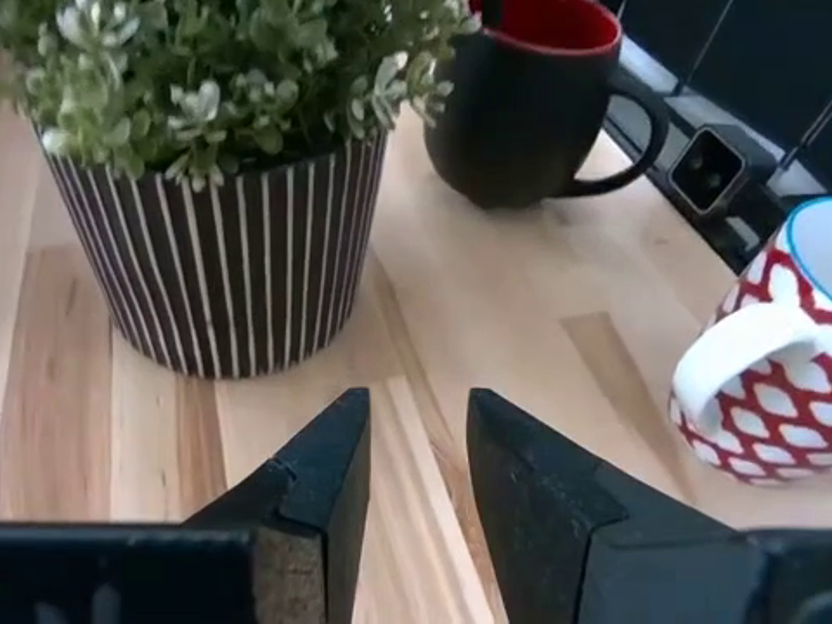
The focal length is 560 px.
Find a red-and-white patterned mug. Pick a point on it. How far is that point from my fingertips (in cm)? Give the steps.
Where the fingertips would meet: pixel (427, 415), depth: about 11.0 cm
Red-and-white patterned mug: pixel (805, 349), depth: about 19.1 cm
Ahead = object depth - fingertip depth = 19.1 - 11.0 = 8.1 cm
Right of the fingertips: about 13.8 cm
Down from the fingertips: about -0.8 cm
Distance = sqrt(ahead^2 + right^2 + down^2) = sqrt(8.1^2 + 13.8^2 + (-0.8)^2) = 16.0 cm
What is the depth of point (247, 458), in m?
0.24
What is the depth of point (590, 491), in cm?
6.6
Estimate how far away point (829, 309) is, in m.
0.18
